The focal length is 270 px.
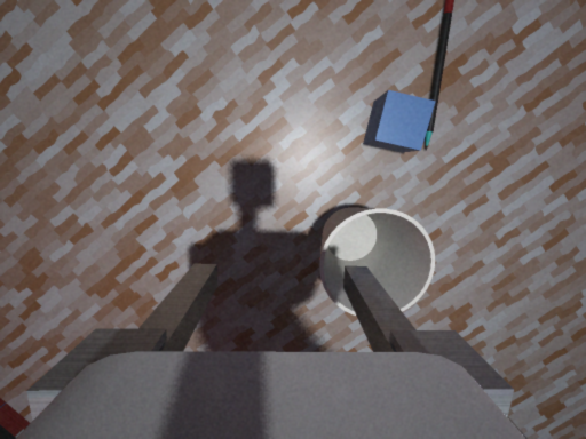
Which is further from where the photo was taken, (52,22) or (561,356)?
(561,356)

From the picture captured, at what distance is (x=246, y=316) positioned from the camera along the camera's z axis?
32.8 cm

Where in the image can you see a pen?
(440, 64)

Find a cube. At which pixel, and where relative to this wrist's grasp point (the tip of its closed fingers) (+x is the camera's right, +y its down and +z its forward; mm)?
[398,121], offset (102, -121, 82)

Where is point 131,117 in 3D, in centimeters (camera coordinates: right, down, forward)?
(-16.8, -10.6, 28.3)

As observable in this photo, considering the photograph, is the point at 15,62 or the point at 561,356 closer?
the point at 15,62

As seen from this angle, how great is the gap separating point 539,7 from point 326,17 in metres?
0.209

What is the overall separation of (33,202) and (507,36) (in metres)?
0.526

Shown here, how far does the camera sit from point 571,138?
29.2 cm

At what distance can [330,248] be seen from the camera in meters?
0.309

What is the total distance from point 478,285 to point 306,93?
297 millimetres

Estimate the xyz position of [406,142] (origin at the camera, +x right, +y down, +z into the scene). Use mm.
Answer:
(104, -70, 249)

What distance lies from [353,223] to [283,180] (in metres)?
0.091

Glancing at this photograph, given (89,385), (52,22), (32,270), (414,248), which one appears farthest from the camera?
(32,270)

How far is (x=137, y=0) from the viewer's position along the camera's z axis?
0.263 m

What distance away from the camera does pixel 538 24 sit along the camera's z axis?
271 millimetres

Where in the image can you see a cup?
[377,249]

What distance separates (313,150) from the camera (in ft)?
0.957

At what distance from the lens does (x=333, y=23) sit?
269mm

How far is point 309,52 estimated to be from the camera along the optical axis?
27.3 centimetres
